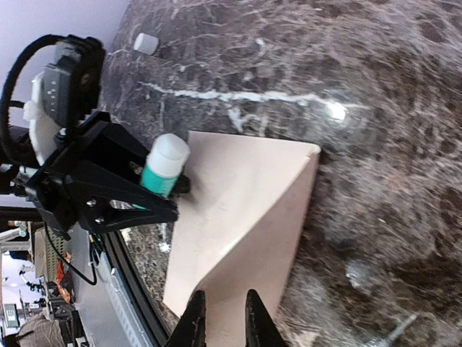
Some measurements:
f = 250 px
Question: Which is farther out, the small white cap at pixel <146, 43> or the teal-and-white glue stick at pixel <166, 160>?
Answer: the small white cap

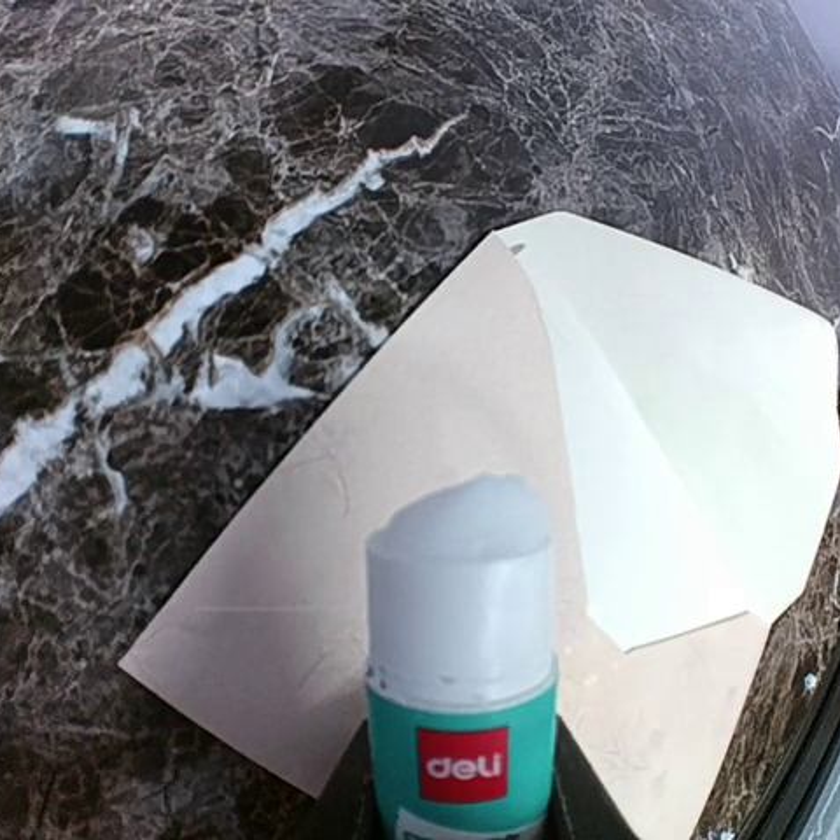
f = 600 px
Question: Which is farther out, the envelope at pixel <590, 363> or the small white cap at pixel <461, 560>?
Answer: the envelope

